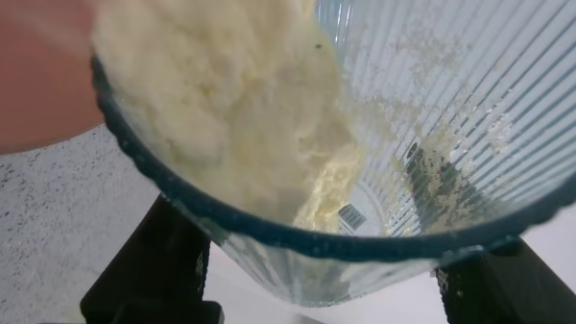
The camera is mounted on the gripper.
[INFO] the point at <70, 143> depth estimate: 21 centimetres
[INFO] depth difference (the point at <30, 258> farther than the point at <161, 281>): 16 centimetres
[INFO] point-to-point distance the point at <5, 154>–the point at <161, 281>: 15 centimetres
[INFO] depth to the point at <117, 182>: 32 centimetres
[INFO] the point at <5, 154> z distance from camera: 16 centimetres
